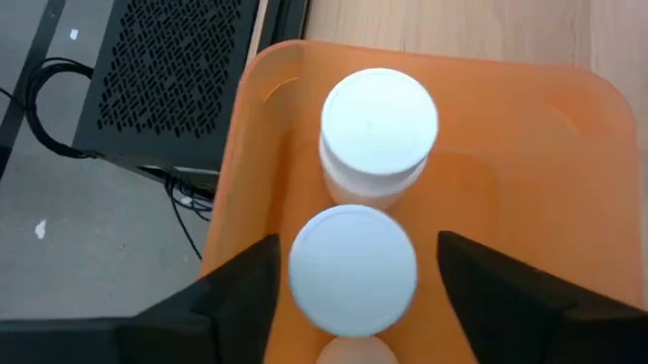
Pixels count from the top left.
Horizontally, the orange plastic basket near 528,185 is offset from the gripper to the right.
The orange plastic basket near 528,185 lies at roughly 16.0 cm from the camera.
